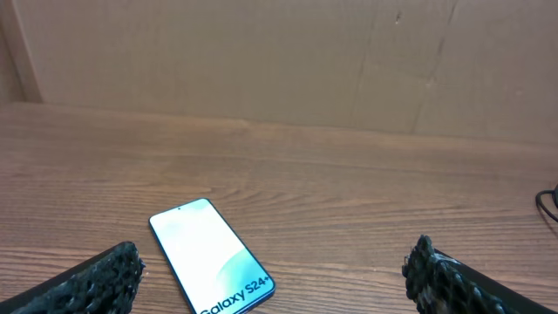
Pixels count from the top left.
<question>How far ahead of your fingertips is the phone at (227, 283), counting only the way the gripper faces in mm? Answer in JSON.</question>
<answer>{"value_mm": 113}</answer>
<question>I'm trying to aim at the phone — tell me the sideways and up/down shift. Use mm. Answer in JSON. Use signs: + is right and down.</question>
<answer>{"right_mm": -48, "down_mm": 149}</answer>
